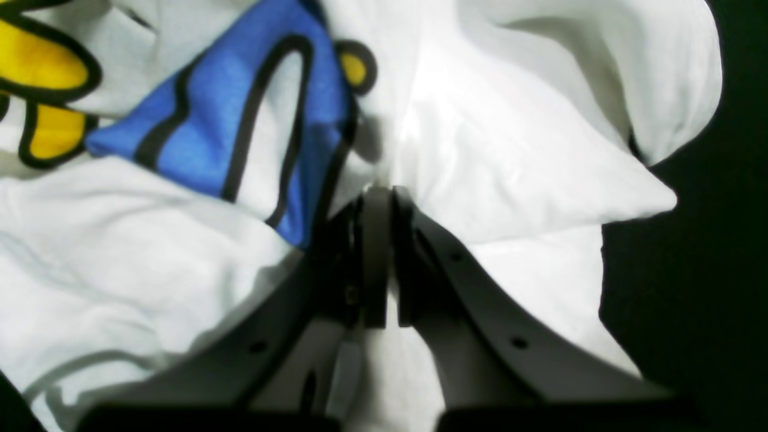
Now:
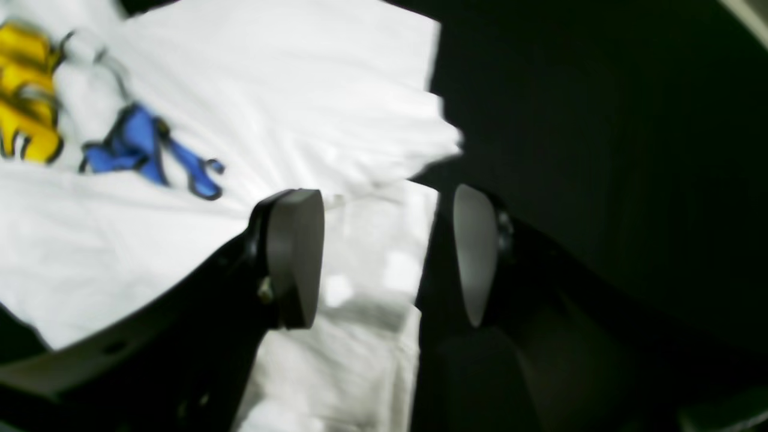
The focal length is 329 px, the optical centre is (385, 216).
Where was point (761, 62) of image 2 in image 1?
out of view
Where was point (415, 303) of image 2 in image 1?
hidden
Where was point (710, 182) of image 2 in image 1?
out of view
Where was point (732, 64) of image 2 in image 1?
out of view
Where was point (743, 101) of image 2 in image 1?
out of view
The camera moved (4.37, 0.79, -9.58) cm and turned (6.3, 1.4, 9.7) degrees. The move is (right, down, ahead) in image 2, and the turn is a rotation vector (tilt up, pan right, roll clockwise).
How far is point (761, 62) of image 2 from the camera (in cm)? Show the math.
In image 1: out of view, so can't triangulate
Depth by eye ~ 34.3 cm
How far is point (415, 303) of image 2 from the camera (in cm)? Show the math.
In image 1: hidden, so can't triangulate
Depth by eye ~ 21.1 cm
